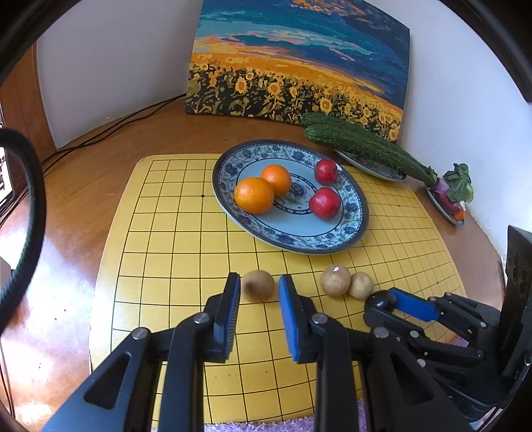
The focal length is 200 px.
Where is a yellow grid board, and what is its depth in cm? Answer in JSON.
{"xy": [186, 233], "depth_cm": 17.0}
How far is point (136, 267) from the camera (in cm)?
14.2
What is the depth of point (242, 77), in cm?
30.2
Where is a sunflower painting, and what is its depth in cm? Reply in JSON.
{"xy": [299, 59], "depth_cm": 28.7}
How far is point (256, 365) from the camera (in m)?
0.12
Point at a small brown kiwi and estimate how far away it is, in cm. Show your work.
Pixel: (258, 286)
Opposite edges: (257, 269), (260, 303)
Apparent size = sqrt((260 - 257)**2 + (303 - 269)**2) = 34 px
Real size ~ 2.5 cm
Distance from the camera = focal length * real size / apparent size = 200 * 2.5 / 34 = 14.7 cm
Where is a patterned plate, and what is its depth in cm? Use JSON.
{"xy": [352, 228], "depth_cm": 19.1}
